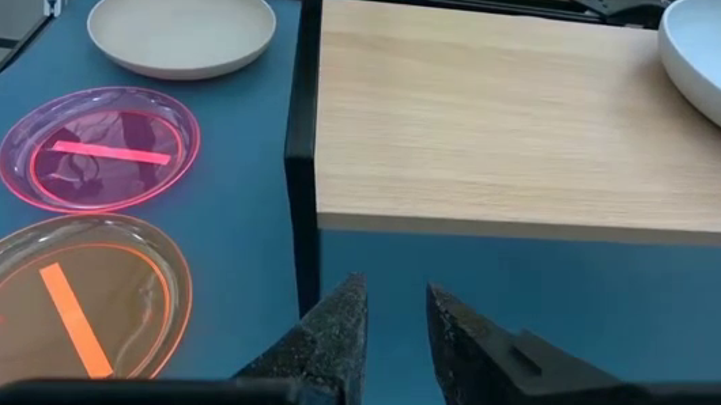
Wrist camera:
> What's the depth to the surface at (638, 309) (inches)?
13.6 in
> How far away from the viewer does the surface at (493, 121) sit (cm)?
23.8 cm
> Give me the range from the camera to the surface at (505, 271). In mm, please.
352 mm
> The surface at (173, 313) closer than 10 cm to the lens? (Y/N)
N
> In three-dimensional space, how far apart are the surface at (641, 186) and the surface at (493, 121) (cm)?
7.8 cm
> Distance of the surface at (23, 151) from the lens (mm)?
356 mm
